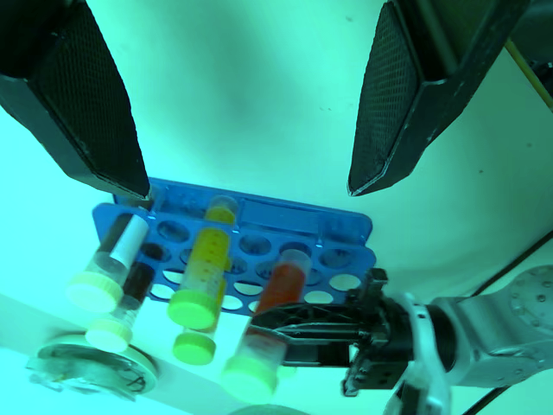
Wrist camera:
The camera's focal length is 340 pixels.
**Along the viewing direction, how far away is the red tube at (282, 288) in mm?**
248 mm

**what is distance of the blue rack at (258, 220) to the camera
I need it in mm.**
283 mm

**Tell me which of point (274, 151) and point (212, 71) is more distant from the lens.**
point (274, 151)

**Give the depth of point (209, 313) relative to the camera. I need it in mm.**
228 mm

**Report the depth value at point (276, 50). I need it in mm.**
224 mm

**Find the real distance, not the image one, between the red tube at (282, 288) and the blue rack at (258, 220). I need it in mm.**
62 mm

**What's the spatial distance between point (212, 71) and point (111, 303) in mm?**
172 mm

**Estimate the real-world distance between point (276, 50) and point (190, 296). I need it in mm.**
170 mm

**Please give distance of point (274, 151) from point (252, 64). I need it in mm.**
69 mm

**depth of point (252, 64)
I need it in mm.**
231 mm

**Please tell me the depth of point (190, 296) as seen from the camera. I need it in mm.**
226 mm

